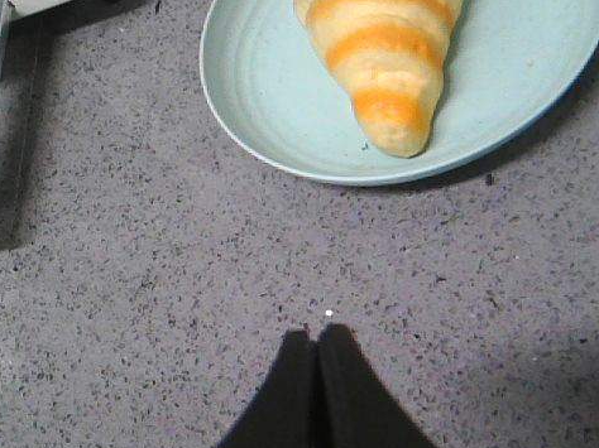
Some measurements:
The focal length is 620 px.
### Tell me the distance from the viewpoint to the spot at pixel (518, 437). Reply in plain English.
The camera is separated from the spot at pixel (518, 437) by 8.6in.

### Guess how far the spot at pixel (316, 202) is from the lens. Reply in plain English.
The camera is separated from the spot at pixel (316, 202) by 11.4in.

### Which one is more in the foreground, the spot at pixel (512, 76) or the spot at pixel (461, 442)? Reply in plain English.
Between the spot at pixel (512, 76) and the spot at pixel (461, 442), the one closer to the camera is the spot at pixel (461, 442).

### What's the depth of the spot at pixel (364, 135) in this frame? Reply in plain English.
From the lens, the spot at pixel (364, 135) is about 11.5in away.

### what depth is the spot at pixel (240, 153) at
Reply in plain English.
As far as I can tell, the spot at pixel (240, 153) is 12.6in from the camera.

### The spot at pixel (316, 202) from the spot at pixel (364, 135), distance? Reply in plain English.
The distance of the spot at pixel (316, 202) from the spot at pixel (364, 135) is about 1.6in.

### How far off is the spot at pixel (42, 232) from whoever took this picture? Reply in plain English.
The spot at pixel (42, 232) sits 13.4in from the camera.

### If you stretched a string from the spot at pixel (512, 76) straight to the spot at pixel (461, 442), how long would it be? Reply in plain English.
Measured in 3D, the distance from the spot at pixel (512, 76) to the spot at pixel (461, 442) is 6.4in.

